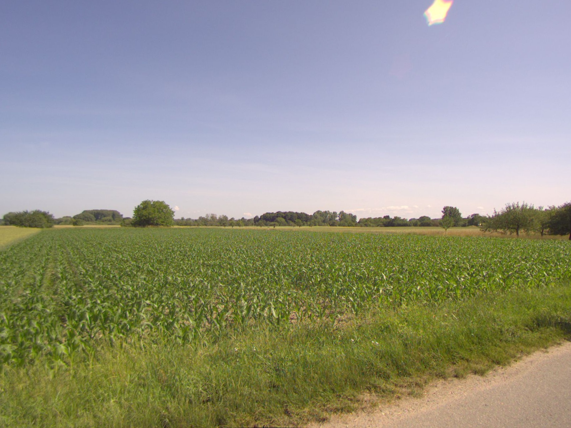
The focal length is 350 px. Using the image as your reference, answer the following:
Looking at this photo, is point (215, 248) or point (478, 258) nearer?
point (478, 258)

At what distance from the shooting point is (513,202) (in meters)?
56.6

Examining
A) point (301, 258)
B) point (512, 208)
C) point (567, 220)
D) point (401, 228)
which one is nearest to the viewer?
point (301, 258)

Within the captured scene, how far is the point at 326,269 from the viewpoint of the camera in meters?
12.6

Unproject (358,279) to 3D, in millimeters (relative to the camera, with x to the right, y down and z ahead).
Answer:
(2288, 1989, 11240)

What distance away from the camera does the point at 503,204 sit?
187 feet

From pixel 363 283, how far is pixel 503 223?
183 feet

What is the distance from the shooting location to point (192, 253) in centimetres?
2072

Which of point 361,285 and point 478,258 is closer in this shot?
point 361,285

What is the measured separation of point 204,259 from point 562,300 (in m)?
13.9

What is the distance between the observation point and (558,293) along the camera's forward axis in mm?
6884

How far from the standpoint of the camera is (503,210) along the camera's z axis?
57365mm

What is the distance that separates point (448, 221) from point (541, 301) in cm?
6740

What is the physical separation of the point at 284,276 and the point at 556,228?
167ft

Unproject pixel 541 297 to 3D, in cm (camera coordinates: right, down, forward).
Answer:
(450, 143, 640)

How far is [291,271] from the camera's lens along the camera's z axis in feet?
38.7

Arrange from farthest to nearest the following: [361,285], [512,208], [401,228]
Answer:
[401,228] → [512,208] → [361,285]

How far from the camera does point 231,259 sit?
58.7ft

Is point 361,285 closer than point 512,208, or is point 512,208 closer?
point 361,285

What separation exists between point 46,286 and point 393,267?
12.9 m

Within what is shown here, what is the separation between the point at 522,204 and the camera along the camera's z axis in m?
56.4

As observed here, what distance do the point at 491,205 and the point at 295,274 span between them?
54.9 m

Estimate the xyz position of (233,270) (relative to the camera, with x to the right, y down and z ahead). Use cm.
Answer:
(-191, 195, 1268)
